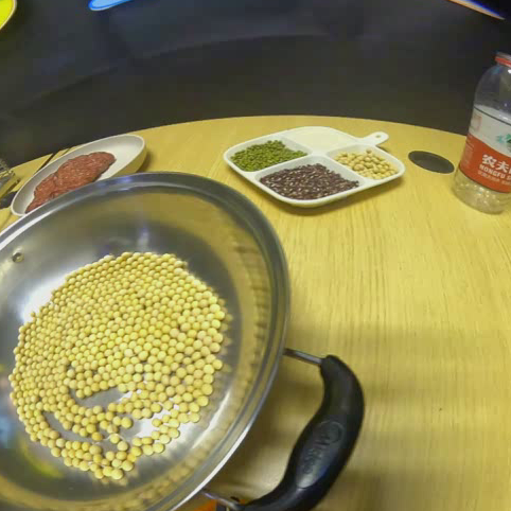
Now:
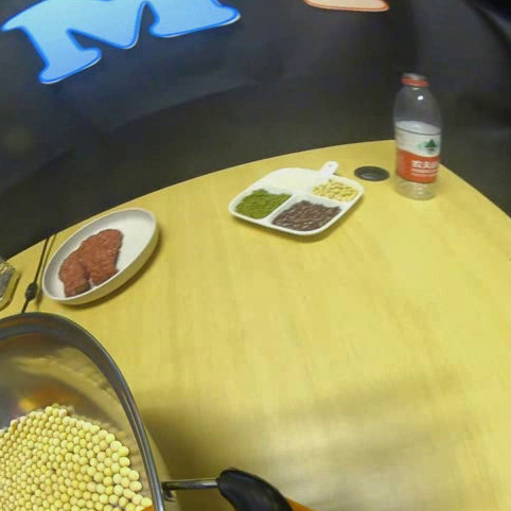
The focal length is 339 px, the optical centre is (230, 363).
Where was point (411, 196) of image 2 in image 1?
[469, 203]
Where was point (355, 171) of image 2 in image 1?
[410, 153]
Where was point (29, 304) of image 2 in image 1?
[3, 219]
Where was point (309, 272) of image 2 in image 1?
hidden
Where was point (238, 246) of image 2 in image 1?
hidden
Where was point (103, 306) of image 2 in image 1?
hidden
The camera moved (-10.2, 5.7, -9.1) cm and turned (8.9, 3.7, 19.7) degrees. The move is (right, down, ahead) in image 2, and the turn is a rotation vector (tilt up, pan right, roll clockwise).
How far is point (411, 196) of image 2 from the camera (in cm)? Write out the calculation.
Same point in image 1: (469, 203)
Lens distortion: too large to triangulate
Estimated depth ≈ 36.2 cm
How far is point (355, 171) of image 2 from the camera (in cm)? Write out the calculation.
Same point in image 1: (410, 153)
Lens distortion: too large to triangulate
Estimated depth ≈ 43.6 cm
